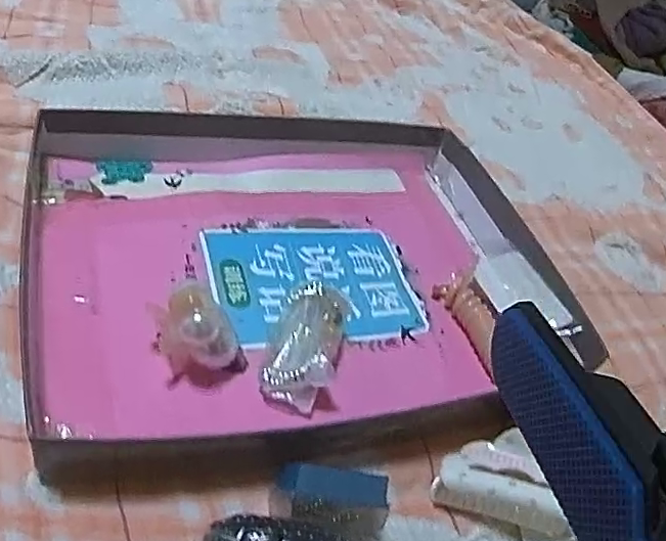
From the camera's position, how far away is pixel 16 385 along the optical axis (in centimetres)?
26.9

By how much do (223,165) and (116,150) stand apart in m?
0.074

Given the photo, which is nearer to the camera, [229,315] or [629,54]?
[229,315]

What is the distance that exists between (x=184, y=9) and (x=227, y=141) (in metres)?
0.261

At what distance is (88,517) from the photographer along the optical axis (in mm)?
238

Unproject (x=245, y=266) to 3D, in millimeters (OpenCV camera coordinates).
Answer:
(-50, -2, 358)

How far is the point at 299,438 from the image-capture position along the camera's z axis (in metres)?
0.265

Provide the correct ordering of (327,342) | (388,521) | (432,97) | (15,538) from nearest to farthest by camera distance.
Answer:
(15,538)
(388,521)
(327,342)
(432,97)

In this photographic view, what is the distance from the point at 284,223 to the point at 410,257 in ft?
0.281

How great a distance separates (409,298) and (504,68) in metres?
0.428

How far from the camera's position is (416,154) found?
47.9 cm

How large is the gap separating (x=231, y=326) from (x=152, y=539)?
113 millimetres

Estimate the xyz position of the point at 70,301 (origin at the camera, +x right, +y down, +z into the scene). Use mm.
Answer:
(-134, 19, 306)

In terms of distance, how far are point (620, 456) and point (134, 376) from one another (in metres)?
0.251

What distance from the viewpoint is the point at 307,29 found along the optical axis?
63.0 centimetres

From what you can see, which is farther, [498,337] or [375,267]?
[375,267]

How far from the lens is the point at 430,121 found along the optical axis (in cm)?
55.5

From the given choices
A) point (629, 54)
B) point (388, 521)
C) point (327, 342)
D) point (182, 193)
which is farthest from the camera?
point (629, 54)

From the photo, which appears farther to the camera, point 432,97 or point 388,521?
point 432,97

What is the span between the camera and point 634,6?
150.6 cm

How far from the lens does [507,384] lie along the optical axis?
4.54 inches

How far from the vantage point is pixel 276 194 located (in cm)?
41.7

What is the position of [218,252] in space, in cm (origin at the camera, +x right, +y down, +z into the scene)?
(-6.5, -1.0, 35.9)
